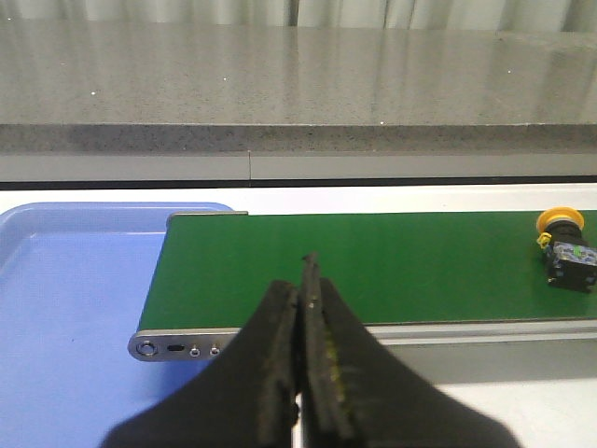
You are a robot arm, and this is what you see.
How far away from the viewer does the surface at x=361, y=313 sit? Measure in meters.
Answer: That's 0.350 meters.
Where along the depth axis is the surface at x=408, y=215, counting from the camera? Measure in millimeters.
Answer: Around 468 millimeters.
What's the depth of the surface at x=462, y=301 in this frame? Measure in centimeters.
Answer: The surface at x=462, y=301 sits about 36.2 centimeters away.
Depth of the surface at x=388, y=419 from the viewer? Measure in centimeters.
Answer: Approximately 6.0 centimeters.
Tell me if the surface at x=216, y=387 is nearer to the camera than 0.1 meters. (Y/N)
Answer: Y
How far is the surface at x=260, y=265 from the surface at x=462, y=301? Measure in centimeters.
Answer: Around 16.7 centimeters.
